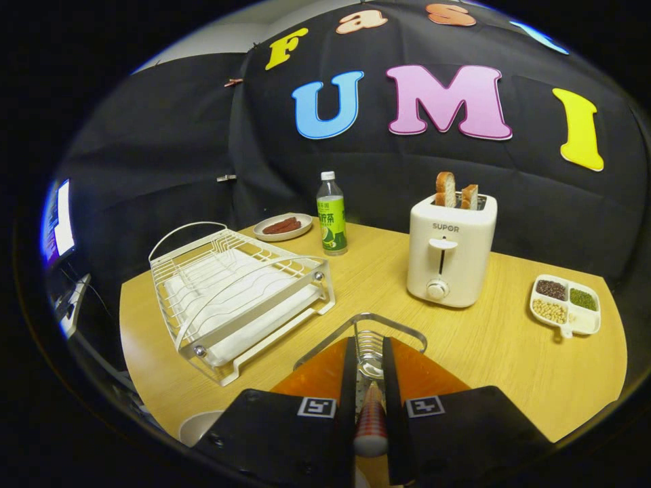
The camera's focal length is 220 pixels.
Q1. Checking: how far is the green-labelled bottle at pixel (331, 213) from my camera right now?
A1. 46.9 cm

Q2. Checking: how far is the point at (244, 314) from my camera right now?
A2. 23.2 cm

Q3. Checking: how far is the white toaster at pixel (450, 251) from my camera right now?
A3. 25.1 cm

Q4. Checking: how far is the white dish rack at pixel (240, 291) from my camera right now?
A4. 40.5 cm

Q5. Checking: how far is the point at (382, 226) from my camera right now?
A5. 70.3 cm

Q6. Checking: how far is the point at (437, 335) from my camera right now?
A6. 24.6 cm

